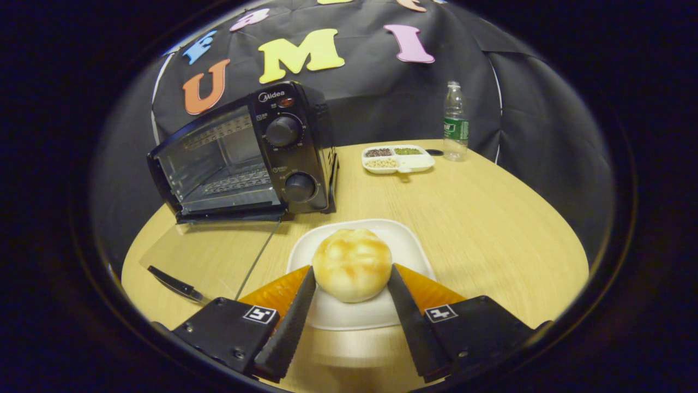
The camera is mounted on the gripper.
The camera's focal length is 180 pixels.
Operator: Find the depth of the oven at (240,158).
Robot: Looks like 0.39 m.
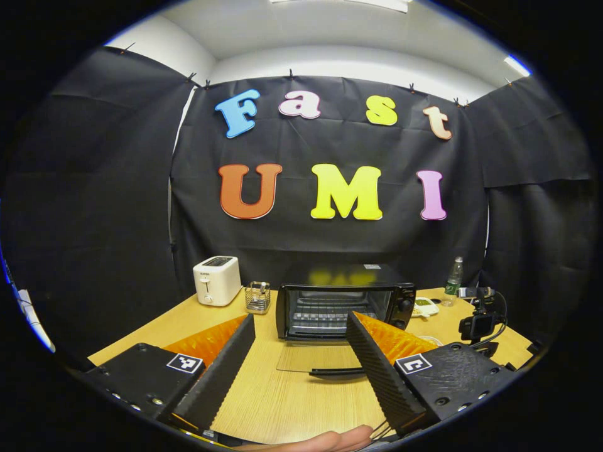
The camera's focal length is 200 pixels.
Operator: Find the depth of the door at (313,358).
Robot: Looks like 0.36 m.
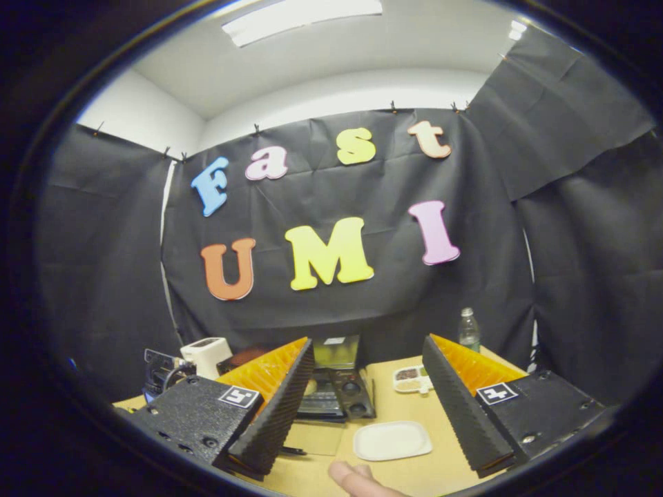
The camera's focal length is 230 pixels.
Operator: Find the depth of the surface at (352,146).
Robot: Looks like 1.04 m.
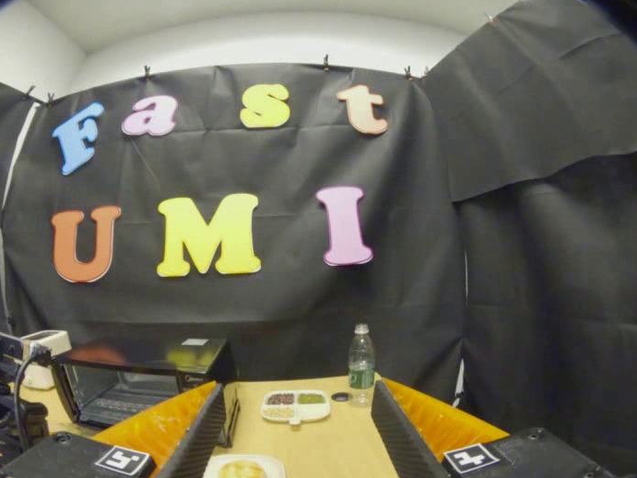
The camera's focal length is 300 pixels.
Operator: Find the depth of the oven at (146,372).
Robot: Looks like 0.38 m.
